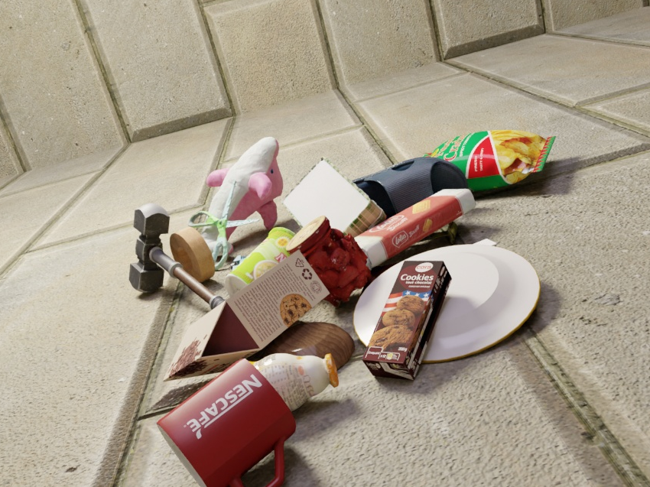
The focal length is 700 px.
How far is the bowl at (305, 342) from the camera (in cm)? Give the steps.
Endpoints: (265, 346), (351, 357)
Actual size ≈ 10.2 cm
Apparent size = √((351 - 265)² + (357 - 346)²) = 87 px
Depth = focal length · actual size / apparent size = 700 · 10.2 / 87 = 82.1 cm
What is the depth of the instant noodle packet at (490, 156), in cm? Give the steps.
Endpoints: (441, 159), (555, 136)
Actual size ≈ 20.8 cm
Apparent size = √((555 - 441)² + (159 - 136)²) = 116 px
Depth = focal length · actual size / apparent size = 700 · 20.8 / 116 = 125.5 cm
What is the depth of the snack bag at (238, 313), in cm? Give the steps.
Endpoints: (165, 380), (316, 274)
Actual size ≈ 22.4 cm
Apparent size = √((316 - 165)² + (380 - 274)²) = 184 px
Depth = focal length · actual size / apparent size = 700 · 22.4 / 184 = 85.2 cm
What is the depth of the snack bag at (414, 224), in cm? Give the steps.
Endpoints: (364, 252), (471, 191)
Actual size ≈ 18.4 cm
Apparent size = √((471 - 364)² + (252 - 191)²) = 123 px
Depth = focal length · actual size / apparent size = 700 · 18.4 / 123 = 104.7 cm
